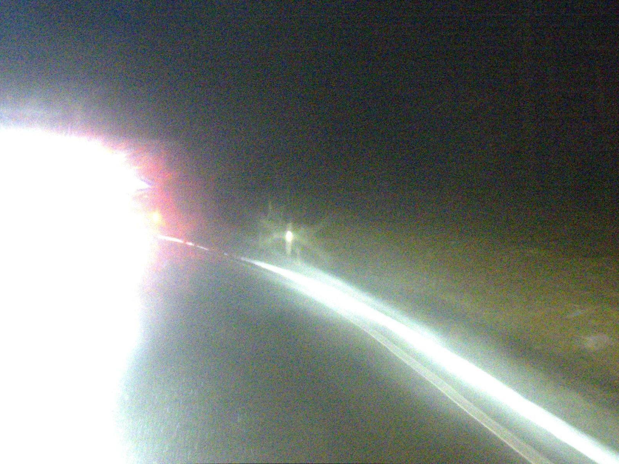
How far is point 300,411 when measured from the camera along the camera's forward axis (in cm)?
1042

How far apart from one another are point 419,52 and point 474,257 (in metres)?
10.2

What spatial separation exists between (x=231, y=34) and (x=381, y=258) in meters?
27.1

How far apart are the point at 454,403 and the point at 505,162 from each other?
17.2 m

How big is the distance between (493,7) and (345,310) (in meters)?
13.4

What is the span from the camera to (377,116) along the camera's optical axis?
42616mm

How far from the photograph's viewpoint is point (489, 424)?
9.95 meters

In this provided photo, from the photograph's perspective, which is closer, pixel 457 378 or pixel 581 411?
pixel 581 411

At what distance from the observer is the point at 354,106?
4469 centimetres

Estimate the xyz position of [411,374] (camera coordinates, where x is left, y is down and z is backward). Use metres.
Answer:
(-0.99, 1.37, -12.87)

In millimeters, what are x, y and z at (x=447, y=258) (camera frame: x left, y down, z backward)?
(-2549, 488, -24576)

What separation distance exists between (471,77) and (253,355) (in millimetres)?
18744

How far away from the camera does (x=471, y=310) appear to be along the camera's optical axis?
63.1 feet

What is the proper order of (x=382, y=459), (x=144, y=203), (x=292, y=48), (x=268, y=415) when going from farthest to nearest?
(x=144, y=203) → (x=292, y=48) → (x=268, y=415) → (x=382, y=459)

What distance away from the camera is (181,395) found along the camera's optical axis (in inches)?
435

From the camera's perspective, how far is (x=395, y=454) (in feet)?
28.1

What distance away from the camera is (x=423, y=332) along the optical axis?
50.9 ft

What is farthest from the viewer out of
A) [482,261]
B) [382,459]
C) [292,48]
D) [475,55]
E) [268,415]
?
[292,48]

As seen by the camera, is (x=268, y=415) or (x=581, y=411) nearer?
(x=581, y=411)

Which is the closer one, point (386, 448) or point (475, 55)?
point (386, 448)

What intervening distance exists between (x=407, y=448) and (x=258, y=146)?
2098 inches

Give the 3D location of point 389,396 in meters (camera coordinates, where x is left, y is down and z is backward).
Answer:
(-0.69, 1.42, -11.51)

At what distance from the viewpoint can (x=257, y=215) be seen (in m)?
52.2
